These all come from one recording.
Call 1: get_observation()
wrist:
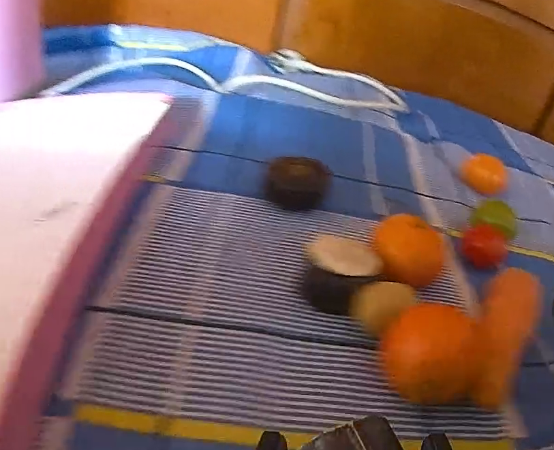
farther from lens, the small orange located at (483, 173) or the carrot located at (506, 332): small orange
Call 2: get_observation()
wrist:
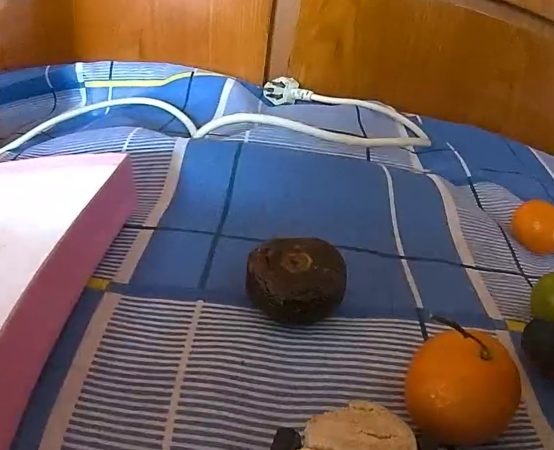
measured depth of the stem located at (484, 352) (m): 0.11
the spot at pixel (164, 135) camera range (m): 0.27
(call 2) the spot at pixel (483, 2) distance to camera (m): 0.37
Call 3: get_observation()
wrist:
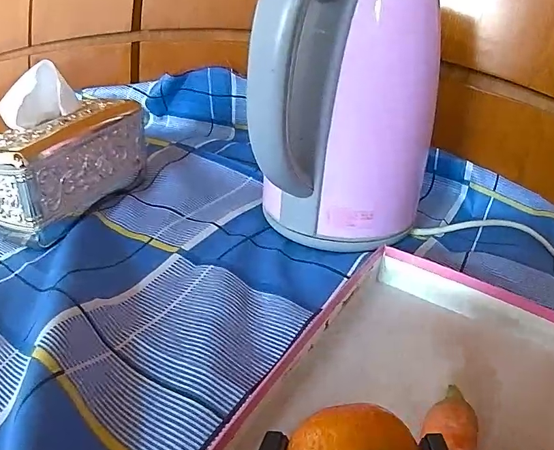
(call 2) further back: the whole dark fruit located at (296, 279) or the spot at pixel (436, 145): spot at pixel (436, 145)
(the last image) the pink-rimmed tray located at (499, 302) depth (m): 0.26
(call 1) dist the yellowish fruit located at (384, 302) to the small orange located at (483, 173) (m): 0.21
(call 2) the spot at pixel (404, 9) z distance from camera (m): 0.39
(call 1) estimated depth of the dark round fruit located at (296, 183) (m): 0.24
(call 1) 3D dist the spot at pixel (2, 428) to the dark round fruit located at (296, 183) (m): 0.19
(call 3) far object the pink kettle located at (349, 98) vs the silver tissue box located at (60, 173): silver tissue box
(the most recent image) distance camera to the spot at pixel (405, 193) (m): 0.34
